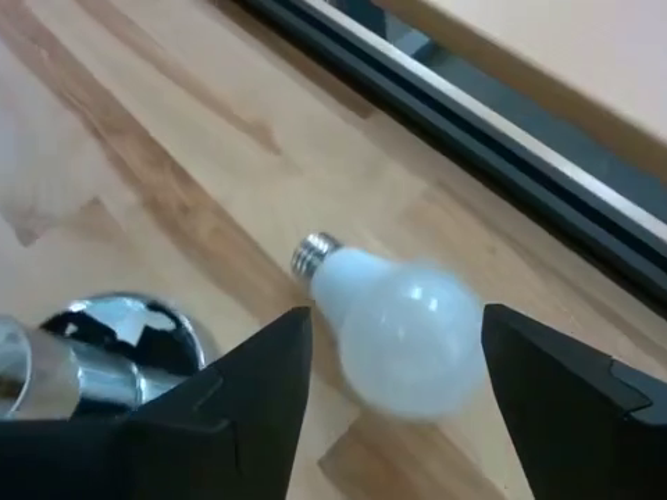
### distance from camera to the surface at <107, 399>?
161 mm.

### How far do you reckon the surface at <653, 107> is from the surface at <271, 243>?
215 mm.

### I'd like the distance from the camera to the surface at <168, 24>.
322 mm.

